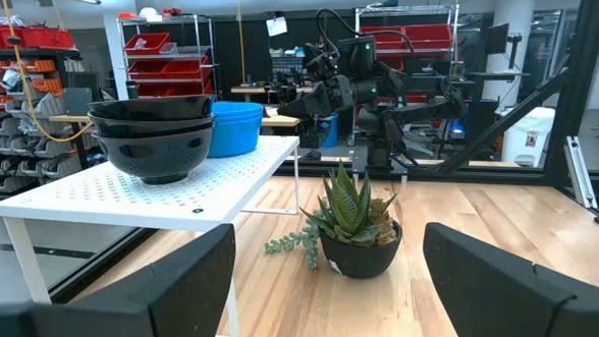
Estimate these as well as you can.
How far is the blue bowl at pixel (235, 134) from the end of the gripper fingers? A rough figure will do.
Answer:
36 centimeters, roughly.
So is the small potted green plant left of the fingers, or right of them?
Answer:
I'm going with right.
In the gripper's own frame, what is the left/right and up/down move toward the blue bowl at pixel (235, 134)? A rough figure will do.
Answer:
It's 10 centimeters left and 3 centimeters down in the gripper's frame.
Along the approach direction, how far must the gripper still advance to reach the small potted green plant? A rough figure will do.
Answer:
24 centimeters more.
